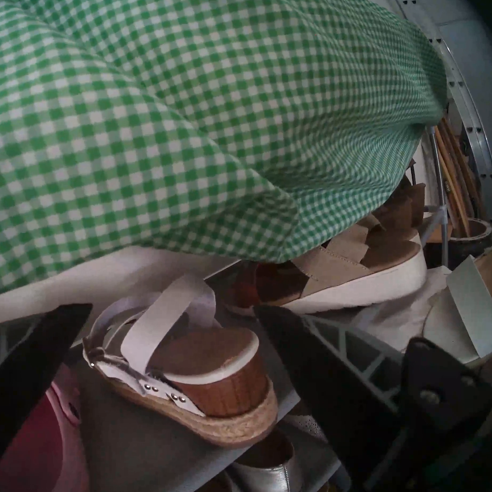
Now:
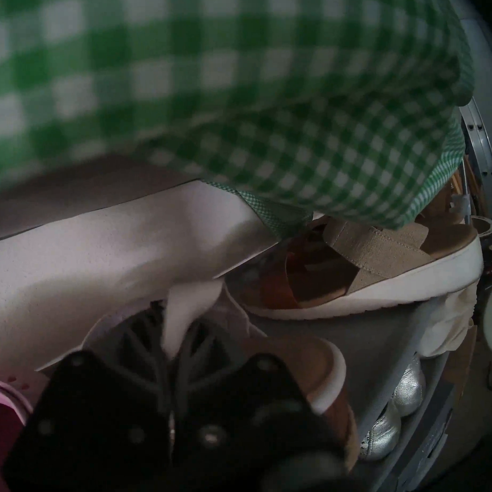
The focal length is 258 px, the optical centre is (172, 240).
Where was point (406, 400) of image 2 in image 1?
hidden
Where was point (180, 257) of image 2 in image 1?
[171, 262]
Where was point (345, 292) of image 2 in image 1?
[300, 296]
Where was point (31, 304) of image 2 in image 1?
[45, 302]
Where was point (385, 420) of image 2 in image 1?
hidden
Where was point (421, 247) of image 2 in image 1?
[361, 262]
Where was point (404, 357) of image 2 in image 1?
hidden
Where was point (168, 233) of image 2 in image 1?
hidden
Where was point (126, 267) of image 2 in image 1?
[125, 271]
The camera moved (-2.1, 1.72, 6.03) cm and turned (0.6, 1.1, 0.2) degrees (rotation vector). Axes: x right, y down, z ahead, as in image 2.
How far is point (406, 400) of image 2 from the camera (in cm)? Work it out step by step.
Match in image 1: hidden, so can't triangulate
Depth by eye ≈ 22.3 cm
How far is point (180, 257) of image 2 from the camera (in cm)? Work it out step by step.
Match in image 1: (171, 262)
Lens distortion: small
Without the rotation = (171, 262) rotated by (-0.6, -1.1, -0.2) degrees = (166, 265)
Parallax in x = 166 − 180 = -14 px
Pixels from centre = 166 − 172 = -6 px
Depth = (focal length × move right − pixels from centre × move ahead) ÷ parallax = (258 × (-2.1) − (-6) × 6.03) ÷ (-14) = (-541.8 − (-36.18)) ÷ (-14) = -505.62 ÷ (-14) = 36.1 cm
